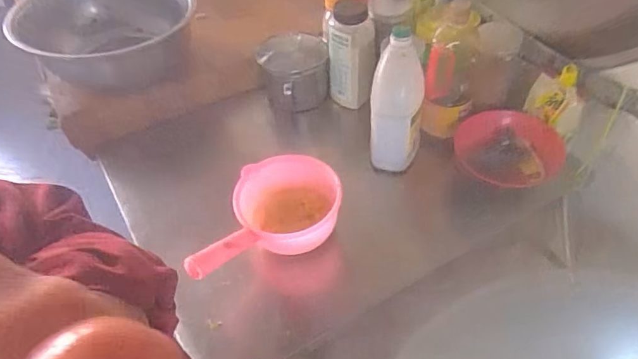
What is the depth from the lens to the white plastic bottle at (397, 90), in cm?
79.1
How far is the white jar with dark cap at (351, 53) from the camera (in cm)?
91.1
